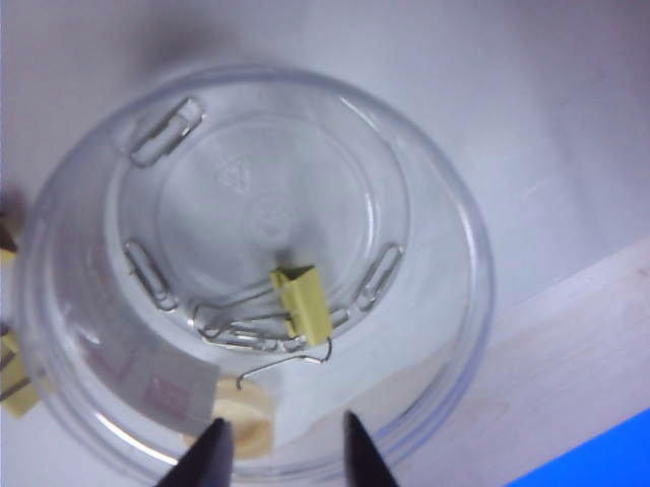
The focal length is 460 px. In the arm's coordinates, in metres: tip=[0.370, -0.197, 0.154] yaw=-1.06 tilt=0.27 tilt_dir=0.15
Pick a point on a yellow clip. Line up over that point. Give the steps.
Yellow clip: at (299, 286)
Spot straight below the gripper: (289, 312)
Gap right in the image ≈ 0.003 m
Gap up in the image ≈ 0.010 m
Image right, in the arm's axes = (cos(yaw), sin(yaw)) = (cos(-1.06), sin(-1.06)) = (0.489, -0.872)
Image up, in the arm's axes = (-sin(yaw), cos(yaw)) = (0.872, 0.489)
Move = gap right × image right + gap up × image up = 0.003 × (0.489, -0.872) + 0.010 × (0.872, 0.489) = (0.010, 0.002) m
New position = tip + move = (0.370, -0.197) + (0.010, 0.002) = (0.380, -0.195) m
Length of the move = √(0.010² + 0.002²) = 0.010 m
Lined up to begin with (within 0.02 m)? 0.010 < 0.02, so yes
